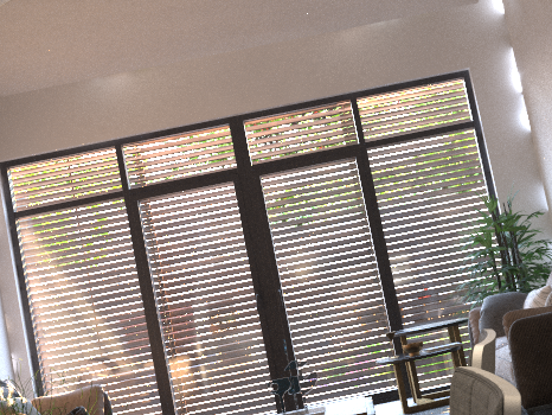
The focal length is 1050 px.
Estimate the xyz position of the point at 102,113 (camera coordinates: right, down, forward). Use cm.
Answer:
(-163, -89, 1002)

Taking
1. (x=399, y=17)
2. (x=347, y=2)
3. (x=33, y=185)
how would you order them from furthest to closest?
(x=33, y=185) → (x=399, y=17) → (x=347, y=2)

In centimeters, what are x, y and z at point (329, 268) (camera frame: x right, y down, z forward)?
(51, 58, 993)

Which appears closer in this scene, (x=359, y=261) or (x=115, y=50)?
(x=115, y=50)

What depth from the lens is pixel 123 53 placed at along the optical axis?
905 cm

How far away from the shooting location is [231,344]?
32.6ft

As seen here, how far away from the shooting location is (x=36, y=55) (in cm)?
861

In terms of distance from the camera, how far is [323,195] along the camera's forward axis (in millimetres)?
9989

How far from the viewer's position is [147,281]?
9960mm

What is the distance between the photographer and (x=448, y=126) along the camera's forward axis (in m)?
9.90

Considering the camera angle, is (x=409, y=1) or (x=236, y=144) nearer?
(x=409, y=1)

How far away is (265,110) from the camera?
10.0 m

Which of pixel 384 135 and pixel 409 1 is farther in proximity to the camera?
pixel 384 135

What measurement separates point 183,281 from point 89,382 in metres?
1.27

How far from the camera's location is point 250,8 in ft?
27.5

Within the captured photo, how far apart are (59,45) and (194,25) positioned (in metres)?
1.08

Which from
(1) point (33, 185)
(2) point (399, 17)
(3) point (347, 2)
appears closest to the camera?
(3) point (347, 2)

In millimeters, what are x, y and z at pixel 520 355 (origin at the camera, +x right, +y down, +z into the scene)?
(1479, 892, 6283)

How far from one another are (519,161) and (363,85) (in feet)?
5.37

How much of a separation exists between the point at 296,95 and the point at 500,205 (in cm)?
218

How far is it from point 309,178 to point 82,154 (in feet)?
7.18

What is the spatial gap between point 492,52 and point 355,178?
1.76m

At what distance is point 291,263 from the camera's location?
9.95m
